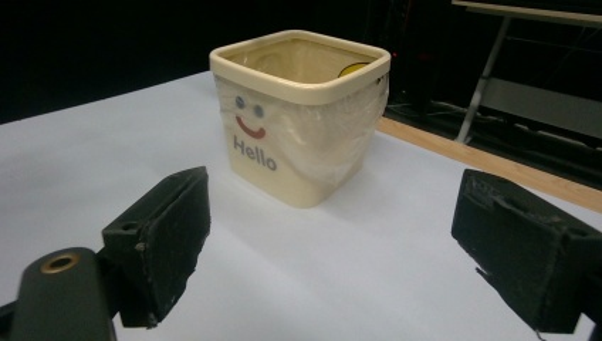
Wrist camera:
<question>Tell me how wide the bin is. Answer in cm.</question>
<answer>18.9</answer>
